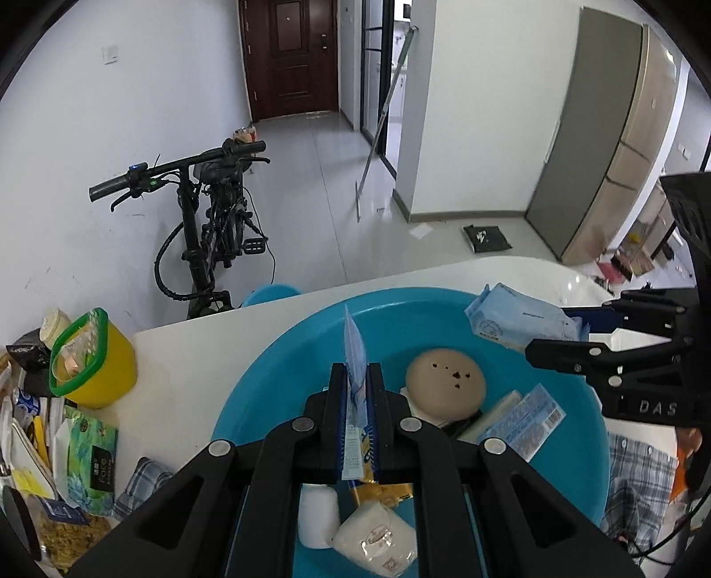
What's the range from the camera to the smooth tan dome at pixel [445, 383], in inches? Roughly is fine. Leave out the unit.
9
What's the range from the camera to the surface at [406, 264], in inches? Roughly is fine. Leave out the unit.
56
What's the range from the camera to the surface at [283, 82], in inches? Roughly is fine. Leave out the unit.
106
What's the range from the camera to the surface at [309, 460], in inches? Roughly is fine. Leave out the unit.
3
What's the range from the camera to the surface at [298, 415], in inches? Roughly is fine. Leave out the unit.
9
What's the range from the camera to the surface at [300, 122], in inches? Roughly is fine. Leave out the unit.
116
